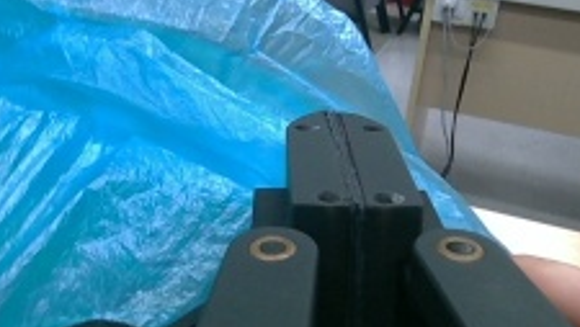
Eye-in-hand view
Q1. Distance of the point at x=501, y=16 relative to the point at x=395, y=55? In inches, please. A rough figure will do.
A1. Looks like 76 in.

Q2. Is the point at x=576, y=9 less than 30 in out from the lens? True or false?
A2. False

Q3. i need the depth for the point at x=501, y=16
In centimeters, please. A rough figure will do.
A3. Estimated at 152 cm.

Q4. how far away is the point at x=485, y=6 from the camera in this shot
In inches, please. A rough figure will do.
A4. 60 in from the camera.

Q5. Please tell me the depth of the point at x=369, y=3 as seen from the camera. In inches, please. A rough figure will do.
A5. Somewhere near 139 in.

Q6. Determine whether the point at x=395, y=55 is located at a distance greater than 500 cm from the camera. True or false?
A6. False

